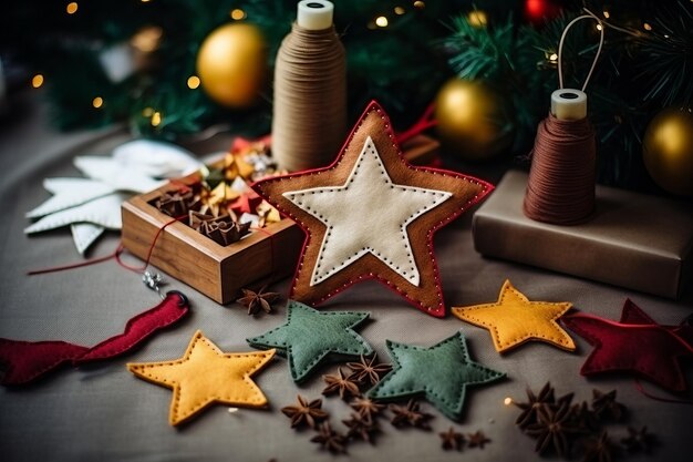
Depth to the twine spool at <565, 154>, please. [centimetres] A rough figure will do. Answer: 93 centimeters
How far away does the large felt star at <372, 217> sit from the point where this was shot in centimetres? A rough figure will do. Answer: 92 centimeters
For my lab report, what is the width of the brown twine spool at <309, 99> in centimetres? A rough figure will do. Answer: 5 centimeters
What distance separates the brown twine spool at <309, 99> from the camera in centimetres? A rough figure will do. Answer: 98 centimeters
Width across the large felt star at <372, 217>, please. [centimetres] A rough figure will do. Answer: 16 centimeters
